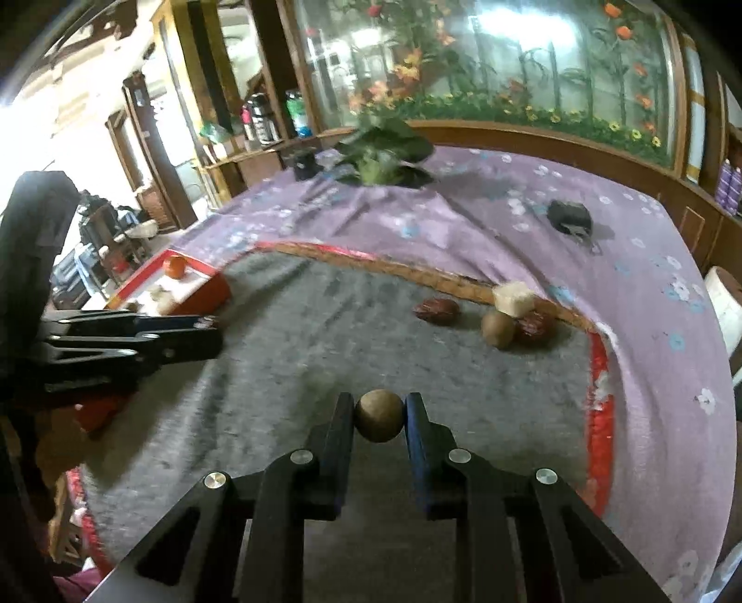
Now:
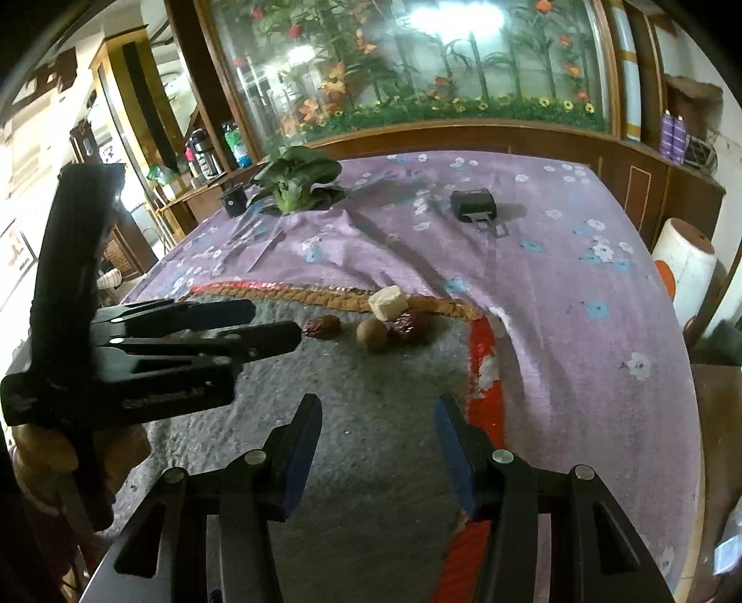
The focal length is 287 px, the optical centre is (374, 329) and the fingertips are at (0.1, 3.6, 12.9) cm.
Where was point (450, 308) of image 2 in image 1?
[570, 316]
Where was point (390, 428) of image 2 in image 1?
[516, 432]
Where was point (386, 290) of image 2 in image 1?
[513, 285]
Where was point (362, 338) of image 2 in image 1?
[491, 331]
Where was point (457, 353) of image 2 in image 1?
[578, 363]
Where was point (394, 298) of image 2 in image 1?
[526, 295]
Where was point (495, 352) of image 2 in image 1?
[608, 368]
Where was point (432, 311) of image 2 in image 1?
[555, 316]
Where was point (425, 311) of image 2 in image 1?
[549, 314]
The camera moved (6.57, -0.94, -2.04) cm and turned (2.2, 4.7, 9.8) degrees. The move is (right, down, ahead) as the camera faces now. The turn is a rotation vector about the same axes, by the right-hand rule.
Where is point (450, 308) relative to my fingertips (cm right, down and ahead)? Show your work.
Same point in image 1: (570, 316)
Lens distortion: too large to triangulate
Estimated depth ≈ 19.8 cm
Right of the camera ≈ 5.4 cm
Down from the camera ≈ -1.5 cm
From the fingertips = (right, down, depth) - fingertips = (5.4, -1.5, 19.8) - (0.1, 3.6, 12.9) = (5.3, -5.1, 6.9) cm
Between the fingers? no
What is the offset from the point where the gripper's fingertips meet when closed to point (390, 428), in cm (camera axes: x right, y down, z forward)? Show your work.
Same point in image 1: (516, 432)
Lens distortion: too large to triangulate
Estimated depth ≈ 16.0 cm
Right of the camera ≈ 1.0 cm
Down from the camera ≈ 5.8 cm
From the fingertips = (right, down, depth) - fingertips = (1.0, 5.8, 16.0) - (0.1, 3.6, 12.9) = (0.9, 2.2, 3.1) cm
Between the fingers? no
